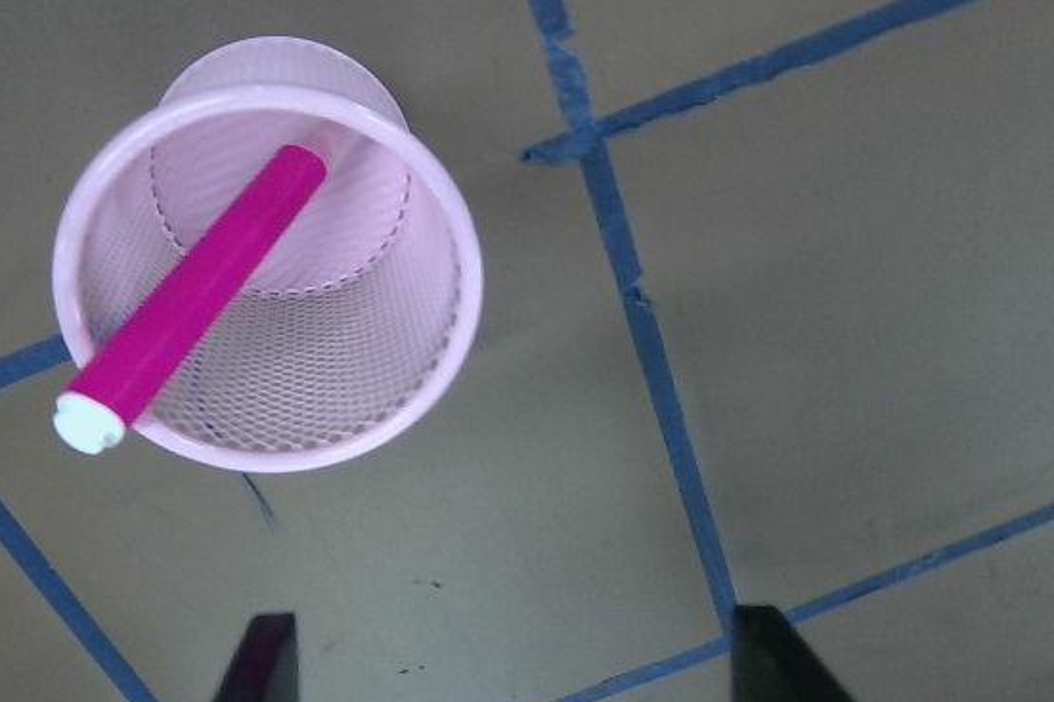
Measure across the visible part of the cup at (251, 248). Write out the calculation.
Physical size ≈ 8.9 cm
Endpoints: (138, 121), (407, 425)
Size in the image = √((407 − 138)² + (425 − 121)²) = 406 px
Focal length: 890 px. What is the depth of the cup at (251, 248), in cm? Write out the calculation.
Distance from the camera = focal length × physical size / size in the image = 890 × 8.9 / 406 = 19.5 cm
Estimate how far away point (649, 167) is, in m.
0.295
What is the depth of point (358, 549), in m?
0.346
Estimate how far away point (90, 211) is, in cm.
17.9
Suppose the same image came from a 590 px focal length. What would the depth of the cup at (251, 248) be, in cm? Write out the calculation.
Distance from the camera = focal length × physical size / size in the image = 590 × 8.9 / 406 = 12.9 cm
